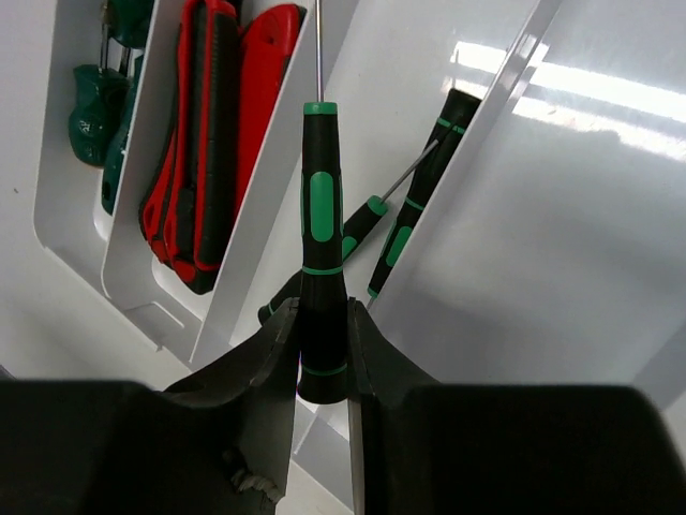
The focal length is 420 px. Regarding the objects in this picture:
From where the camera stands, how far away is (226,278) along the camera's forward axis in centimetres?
22.4

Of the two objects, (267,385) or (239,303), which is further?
(239,303)

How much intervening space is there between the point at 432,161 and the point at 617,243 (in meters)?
0.08

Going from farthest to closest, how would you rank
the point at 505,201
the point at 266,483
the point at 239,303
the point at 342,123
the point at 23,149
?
the point at 23,149
the point at 239,303
the point at 342,123
the point at 505,201
the point at 266,483

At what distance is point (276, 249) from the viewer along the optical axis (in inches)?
9.26

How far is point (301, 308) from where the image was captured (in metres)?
0.14

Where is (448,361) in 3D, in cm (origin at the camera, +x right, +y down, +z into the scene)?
(5.0, 4.7, 20.1)

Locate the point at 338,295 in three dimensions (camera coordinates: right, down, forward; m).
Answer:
(-0.002, 0.010, 0.136)

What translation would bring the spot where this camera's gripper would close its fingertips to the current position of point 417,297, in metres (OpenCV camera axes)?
(0.042, 0.000, 0.052)

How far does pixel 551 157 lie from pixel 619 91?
30 millimetres

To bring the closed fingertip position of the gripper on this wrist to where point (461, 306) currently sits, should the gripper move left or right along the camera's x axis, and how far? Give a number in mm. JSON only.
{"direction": "right", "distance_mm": 61}

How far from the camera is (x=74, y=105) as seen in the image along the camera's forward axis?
0.839 ft

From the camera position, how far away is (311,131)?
12.4cm

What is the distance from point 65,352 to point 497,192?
0.39m

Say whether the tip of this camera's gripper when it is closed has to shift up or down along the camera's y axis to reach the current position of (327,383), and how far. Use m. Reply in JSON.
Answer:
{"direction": "down", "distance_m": 0.023}

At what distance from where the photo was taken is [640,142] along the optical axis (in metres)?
0.15

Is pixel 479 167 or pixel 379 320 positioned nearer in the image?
pixel 479 167

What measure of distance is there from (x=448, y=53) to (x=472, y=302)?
0.11m

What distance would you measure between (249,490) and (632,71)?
0.577 feet

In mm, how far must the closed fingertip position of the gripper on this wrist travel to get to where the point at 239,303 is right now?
115

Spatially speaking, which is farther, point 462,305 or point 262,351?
point 462,305

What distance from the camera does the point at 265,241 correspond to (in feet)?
0.77

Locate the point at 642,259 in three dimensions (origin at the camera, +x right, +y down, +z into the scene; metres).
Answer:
(0.113, -0.002, 0.156)

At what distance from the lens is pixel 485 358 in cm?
19.3

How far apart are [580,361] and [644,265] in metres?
0.05

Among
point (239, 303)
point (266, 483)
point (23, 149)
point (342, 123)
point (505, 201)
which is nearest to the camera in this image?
point (266, 483)

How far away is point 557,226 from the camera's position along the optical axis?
0.17 m
